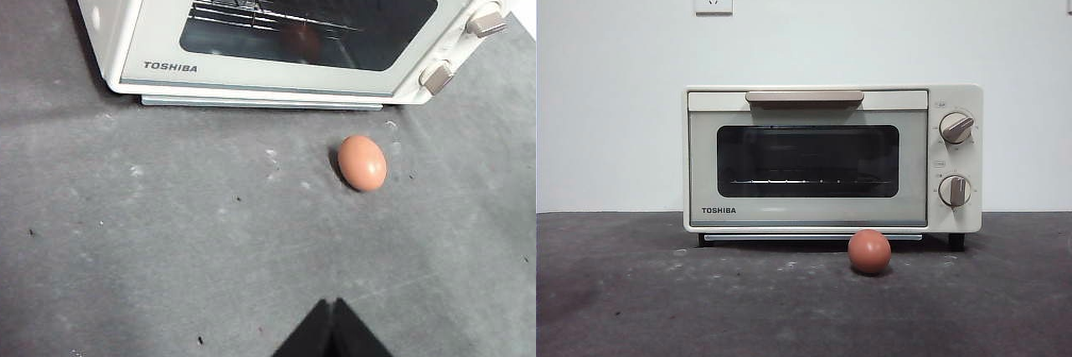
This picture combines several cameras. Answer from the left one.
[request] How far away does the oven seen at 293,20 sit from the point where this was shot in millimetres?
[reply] From where the picture was taken, the oven seen at 293,20 is about 379 mm away.
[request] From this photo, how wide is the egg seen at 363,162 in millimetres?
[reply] The real width of the egg seen at 363,162 is roughly 48 mm.
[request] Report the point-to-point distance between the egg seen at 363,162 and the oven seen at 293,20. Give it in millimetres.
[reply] Measured in 3D, the distance from the egg seen at 363,162 to the oven seen at 293,20 is 146 mm.
